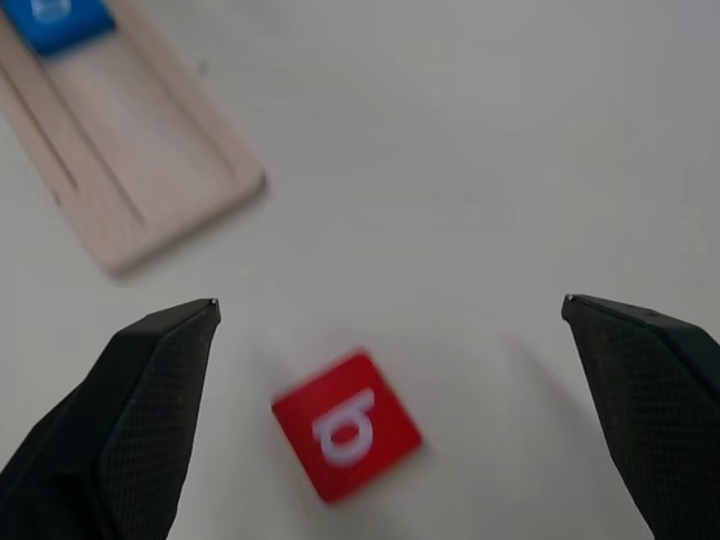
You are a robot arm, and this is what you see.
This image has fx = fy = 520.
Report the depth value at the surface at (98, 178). 6.8 in.
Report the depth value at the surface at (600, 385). 3.7 in.
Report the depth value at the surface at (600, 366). 3.6 in.
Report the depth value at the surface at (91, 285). 6.3 in.
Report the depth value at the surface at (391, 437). 5.8 in.
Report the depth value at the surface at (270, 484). 5.3 in.
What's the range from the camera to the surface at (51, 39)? 7.3 in.
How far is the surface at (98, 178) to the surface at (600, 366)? 6.4 in.
